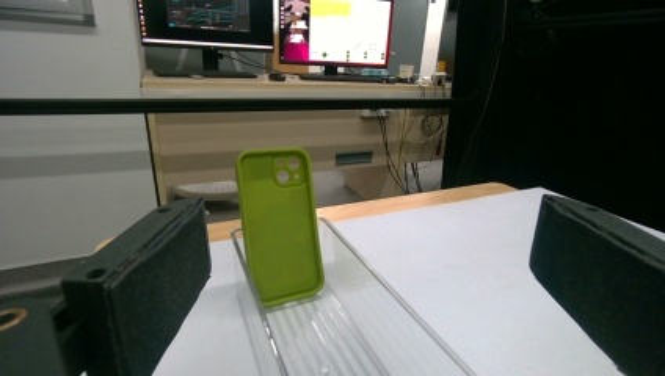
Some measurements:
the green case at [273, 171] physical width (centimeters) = 7.4
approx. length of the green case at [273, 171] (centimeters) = 15.3
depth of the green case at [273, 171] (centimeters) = 34.6
